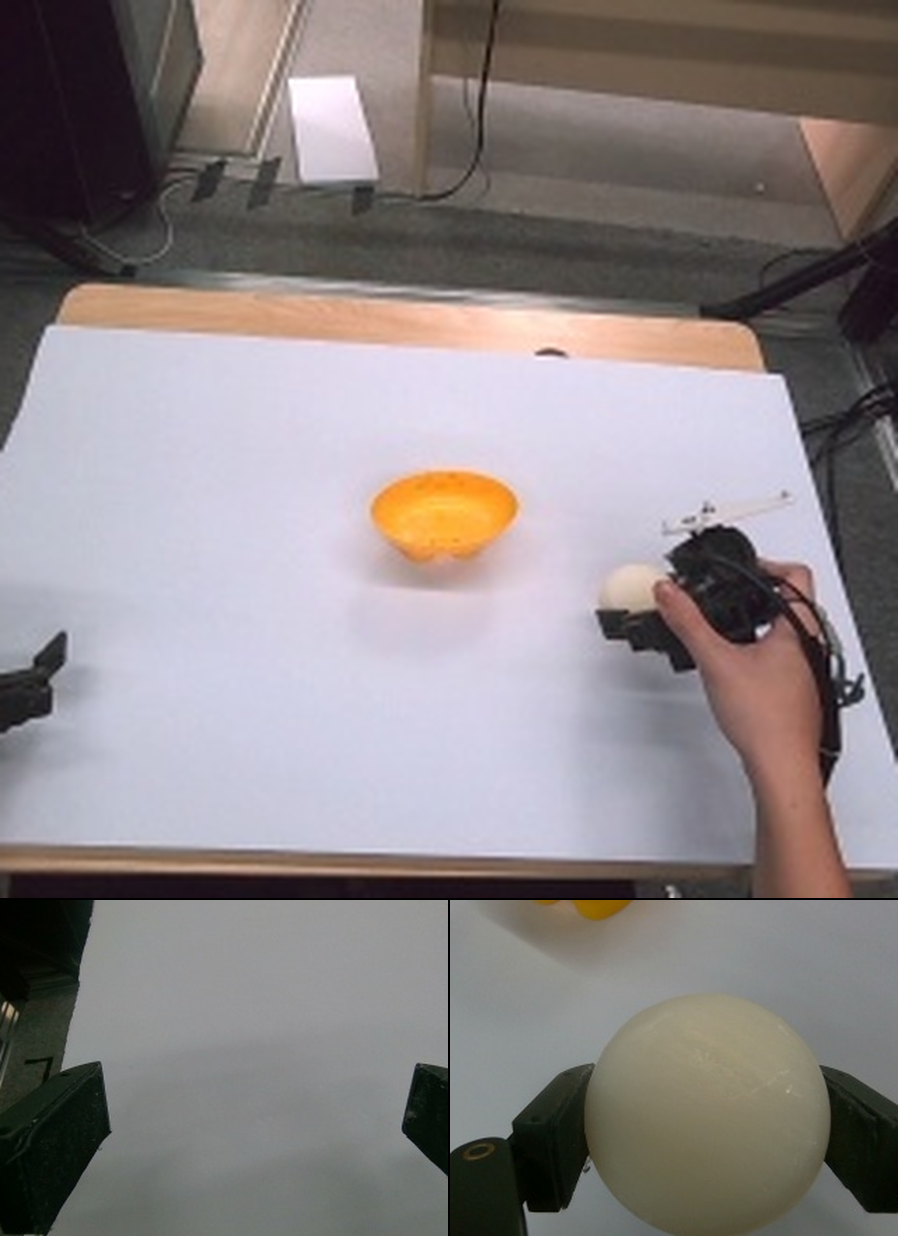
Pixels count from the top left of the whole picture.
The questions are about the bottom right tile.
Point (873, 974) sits 5.6in from the camera.
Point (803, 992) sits 5.8in from the camera.
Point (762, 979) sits 6.1in from the camera.
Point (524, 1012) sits 7.1in from the camera.
